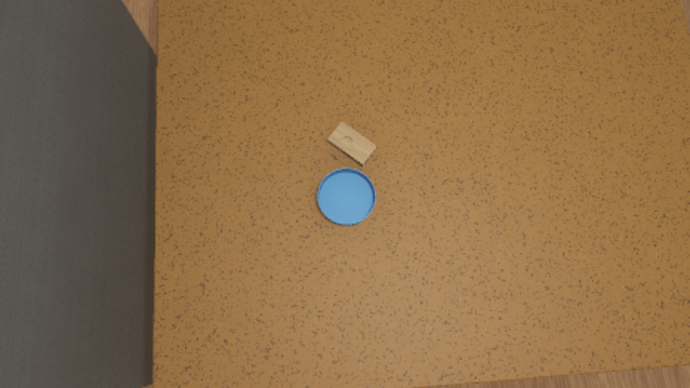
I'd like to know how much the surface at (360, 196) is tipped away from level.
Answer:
~0 degrees
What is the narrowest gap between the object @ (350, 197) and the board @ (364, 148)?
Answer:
~1.4 centimeters
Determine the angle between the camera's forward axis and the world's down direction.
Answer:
~16 degrees
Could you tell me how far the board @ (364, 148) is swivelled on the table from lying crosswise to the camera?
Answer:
~37 degrees
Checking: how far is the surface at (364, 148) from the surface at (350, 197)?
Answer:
~8.5 centimeters
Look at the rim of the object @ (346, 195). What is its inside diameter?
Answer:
~9.1 centimeters
